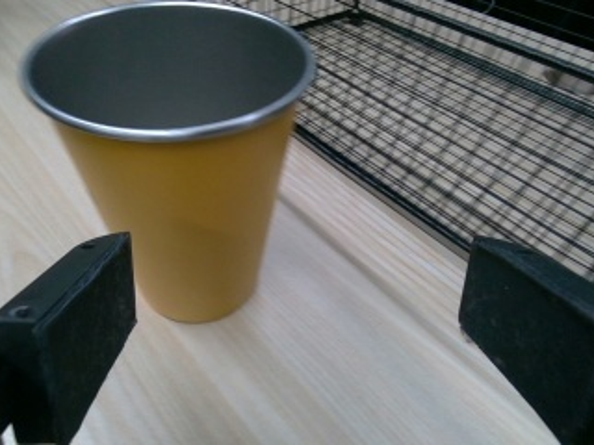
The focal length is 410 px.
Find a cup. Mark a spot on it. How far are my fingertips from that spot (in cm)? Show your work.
Where the fingertips would meet: pixel (289, 245), depth ≈ 11.2 cm
Cup: pixel (171, 156), depth ≈ 10.1 cm
Forward = object depth - fingertip depth = 10.1 - 11.2 = -1.1 cm
Right of the fingertips ≈ -3.0 cm
Down from the fingertips ≈ -2.3 cm
Straight-line distance = √(forward² + right² + down²) = √((-1.1)² + (-3.0)² + (-2.3)²) = 3.9 cm
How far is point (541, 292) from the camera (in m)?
0.071
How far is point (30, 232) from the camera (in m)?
0.218
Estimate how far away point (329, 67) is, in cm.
35.3
